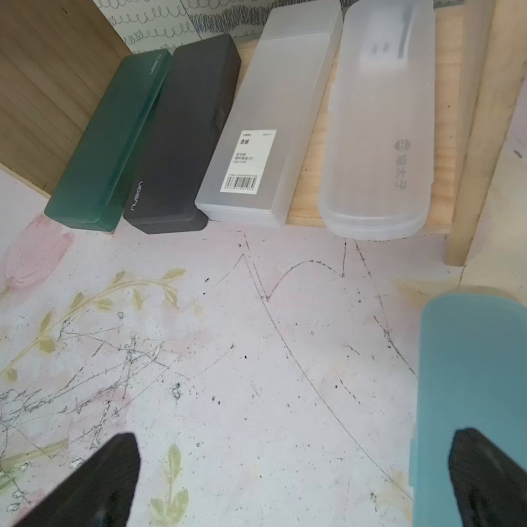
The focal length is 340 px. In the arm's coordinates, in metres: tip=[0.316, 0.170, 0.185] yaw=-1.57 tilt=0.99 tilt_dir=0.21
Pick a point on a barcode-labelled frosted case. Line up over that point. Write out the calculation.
Barcode-labelled frosted case: at (247, 191)
Going straight down, the gripper lands at: (363, 452)
Offset right in the image ≈ -0.060 m
Offset up in the image ≈ 0.157 m
Image right, in the arm's axes = (cos(yaw), sin(yaw)) = (cos(-1.57), sin(-1.57)) = (0.001, -1.000)
Image up, in the arm's axes = (-sin(yaw), cos(yaw)) = (1.000, 0.001)
Move = offset right * image right + offset up * image up = -0.060 * (0.001, -1.000) + 0.157 * (1.000, 0.001) = (0.157, 0.060) m
Goal = tip + move = (0.316, 0.170) + (0.157, 0.060) = (0.473, 0.230) m
Distance to move = sqrt(0.157^2 + 0.060^2) = 0.168 m
Already lined up (within 0.02 m)? 0.168 >= 0.02, so no
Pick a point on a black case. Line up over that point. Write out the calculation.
Black case: at (197, 95)
Going straight down, the gripper lands at: (363, 452)
Offset right in the image ≈ -0.117 m
Offset up in the image ≈ 0.270 m
Image right, in the arm's axes = (cos(yaw), sin(yaw)) = (cos(-1.57), sin(-1.57)) = (0.001, -1.000)
Image up, in the arm's axes = (-sin(yaw), cos(yaw)) = (1.000, 0.001)
Move = offset right * image right + offset up * image up = -0.117 * (0.001, -1.000) + 0.270 * (1.000, 0.001) = (0.270, 0.117) m
Goal = tip + move = (0.316, 0.170) + (0.270, 0.117) = (0.586, 0.287) m
Distance to move = sqrt(0.270^2 + 0.117^2) = 0.294 m
Already lined up (within 0.02 m)? 0.294 >= 0.02, so no
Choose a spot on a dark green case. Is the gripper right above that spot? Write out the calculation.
Dark green case: at (87, 200)
Going straight down, the gripper lands at: (363, 452)
Offset right in the image ≈ -0.221 m
Offset up in the image ≈ 0.185 m
Image right, in the arm's axes = (cos(yaw), sin(yaw)) = (cos(-1.57), sin(-1.57)) = (0.001, -1.000)
Image up, in the arm's axes = (-sin(yaw), cos(yaw)) = (1.000, 0.001)
Move = offset right * image right + offset up * image up = -0.221 * (0.001, -1.000) + 0.185 * (1.000, 0.001) = (0.185, 0.221) m
Goal = tip + move = (0.316, 0.170) + (0.185, 0.221) = (0.501, 0.391) m
Distance to move = sqrt(0.185^2 + 0.221^2) = 0.288 m
Lined up (within 0.02 m)? 0.288 >= 0.02, so no
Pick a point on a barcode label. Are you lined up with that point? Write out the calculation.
Barcode label: at (250, 155)
Going straight down, the gripper lands at: (363, 452)
Offset right in the image ≈ -0.058 m
Offset up in the image ≈ 0.187 m
Image right, in the arm's axes = (cos(yaw), sin(yaw)) = (cos(-1.57), sin(-1.57)) = (0.001, -1.000)
Image up, in the arm's axes = (-sin(yaw), cos(yaw)) = (1.000, 0.001)
Move = offset right * image right + offset up * image up = -0.058 * (0.001, -1.000) + 0.187 * (1.000, 0.001) = (0.187, 0.058) m
Goal = tip + move = (0.316, 0.170) + (0.187, 0.058) = (0.503, 0.228) m
Distance to move = sqrt(0.187^2 + 0.058^2) = 0.196 m
Lined up (within 0.02 m)? 0.196 >= 0.02, so no
